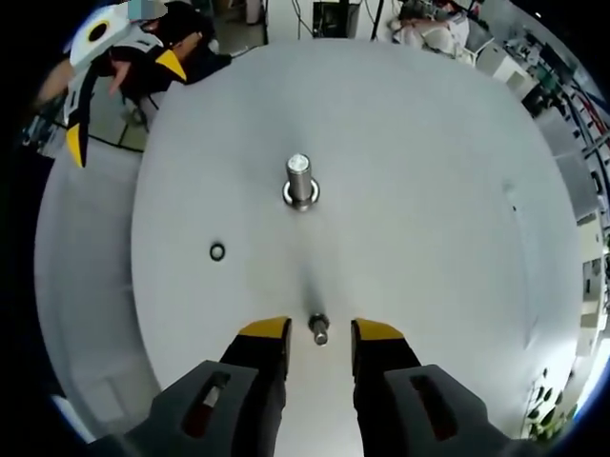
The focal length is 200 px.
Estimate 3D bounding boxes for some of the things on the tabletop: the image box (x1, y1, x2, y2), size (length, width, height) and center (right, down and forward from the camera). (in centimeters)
- large metal bolt: [283, 154, 319, 210]; [3.3, 2.4, 6.7]; [-0.4, -3.5, 17.4] cm

